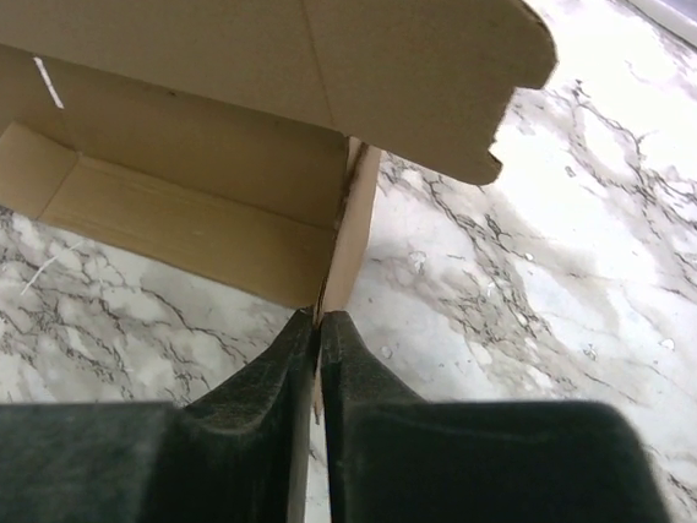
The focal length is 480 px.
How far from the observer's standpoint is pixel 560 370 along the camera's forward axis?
0.778 feet

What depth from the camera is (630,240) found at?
0.265 meters

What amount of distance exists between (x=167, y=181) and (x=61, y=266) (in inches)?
2.84

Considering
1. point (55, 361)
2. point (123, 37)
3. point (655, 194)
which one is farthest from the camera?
point (655, 194)

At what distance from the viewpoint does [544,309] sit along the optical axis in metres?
0.249

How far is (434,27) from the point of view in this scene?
99 mm

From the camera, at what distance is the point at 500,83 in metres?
0.103

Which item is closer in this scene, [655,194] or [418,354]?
[418,354]

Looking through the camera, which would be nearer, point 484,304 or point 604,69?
point 484,304

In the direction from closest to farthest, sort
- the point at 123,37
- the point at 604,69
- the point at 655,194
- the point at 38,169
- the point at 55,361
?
the point at 123,37
the point at 55,361
the point at 38,169
the point at 655,194
the point at 604,69

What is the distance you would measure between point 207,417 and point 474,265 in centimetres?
20.7

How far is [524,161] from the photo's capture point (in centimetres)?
28.3

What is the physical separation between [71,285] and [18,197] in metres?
0.057

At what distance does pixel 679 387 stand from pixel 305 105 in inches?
8.92

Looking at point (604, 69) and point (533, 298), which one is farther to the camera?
point (604, 69)

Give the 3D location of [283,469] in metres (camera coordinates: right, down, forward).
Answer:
(-0.007, 0.023, 0.054)

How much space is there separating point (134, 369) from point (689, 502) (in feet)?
0.866

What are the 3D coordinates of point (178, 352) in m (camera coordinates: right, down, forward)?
(-0.084, 0.045, 0.237)

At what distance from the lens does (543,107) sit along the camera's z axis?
0.298 metres

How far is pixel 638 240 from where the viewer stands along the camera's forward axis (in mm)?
265

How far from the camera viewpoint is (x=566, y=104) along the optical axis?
0.300m

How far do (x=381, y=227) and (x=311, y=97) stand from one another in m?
0.142

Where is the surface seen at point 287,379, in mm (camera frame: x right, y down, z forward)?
(-11, 22, 90)
